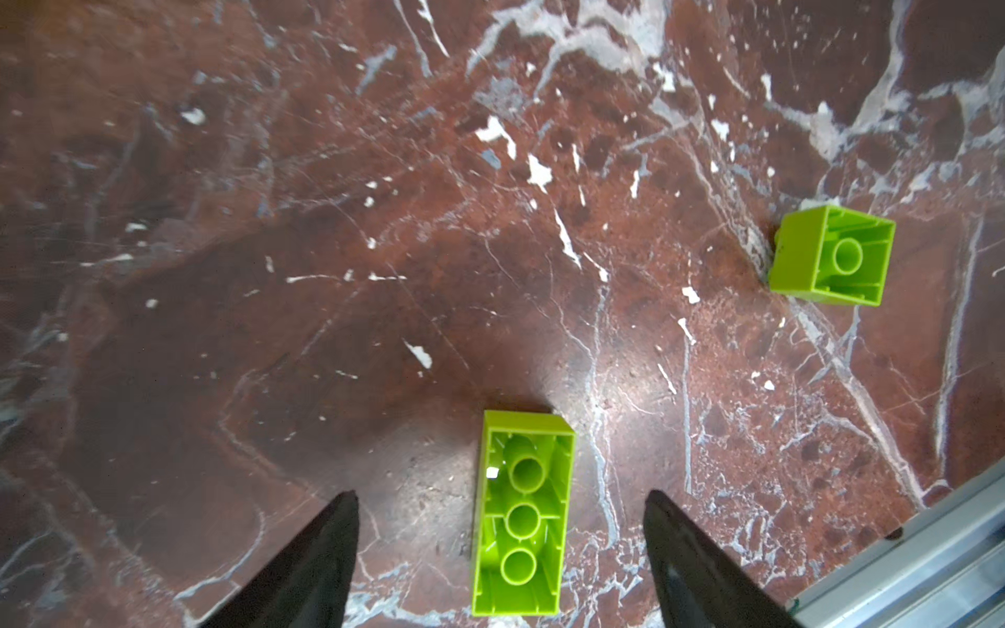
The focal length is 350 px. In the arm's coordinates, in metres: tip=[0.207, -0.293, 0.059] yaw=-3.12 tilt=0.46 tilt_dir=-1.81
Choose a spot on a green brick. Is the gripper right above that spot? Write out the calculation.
Green brick: pixel (832, 243)
Where the gripper would land: (485, 460)
Offset right in the picture ≈ 0.137 m
Offset up in the picture ≈ 0.074 m
Picture right, in the arm's axes = (cos(yaw), sin(yaw)) = (cos(-3.12), sin(-3.12)) = (-1.000, -0.022)
Picture up, in the arm's axes = (-sin(yaw), cos(yaw)) = (0.022, -1.000)
Move = offset right × picture right + offset up × picture up = 0.137 × (-1.000, -0.022) + 0.074 × (0.022, -1.000) = (-0.135, -0.077) m
New position = tip + move = (0.207, -0.293) + (-0.135, -0.077) = (0.072, -0.370) m
Distance to move = √((-0.135)² + (-0.077)²) = 0.155 m
Lined up (within 0.02 m)? 0.155 ≥ 0.02, so no
